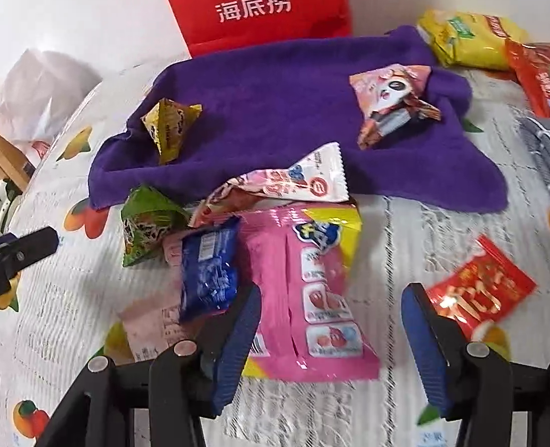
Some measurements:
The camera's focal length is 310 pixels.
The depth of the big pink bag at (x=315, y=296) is 0.16 m.
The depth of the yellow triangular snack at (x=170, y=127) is 0.28 m.
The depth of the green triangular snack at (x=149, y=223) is 0.23 m.
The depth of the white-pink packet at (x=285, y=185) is 0.21 m.
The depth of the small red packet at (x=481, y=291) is 0.15 m.
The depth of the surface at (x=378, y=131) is 0.23 m.
